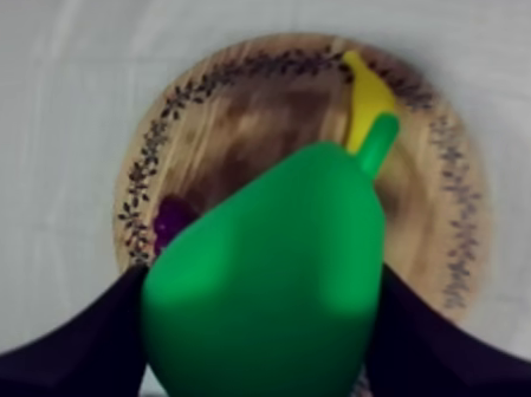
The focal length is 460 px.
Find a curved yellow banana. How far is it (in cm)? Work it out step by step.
Position in the image: (373, 97)
Edge pixels: (351, 102), (395, 101)
Size in pixels = √((395 - 351)² + (102 - 101)²) = 44 px
True size ≈ 3.2 cm
Distance from the camera = focal length · true size / size in pixels = 460 · 3.2 / 44 = 33.5 cm
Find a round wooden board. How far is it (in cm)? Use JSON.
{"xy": [257, 103], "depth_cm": 36.4}
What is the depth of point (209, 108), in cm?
36.9
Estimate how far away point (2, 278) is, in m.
0.425
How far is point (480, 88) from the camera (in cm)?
33.9
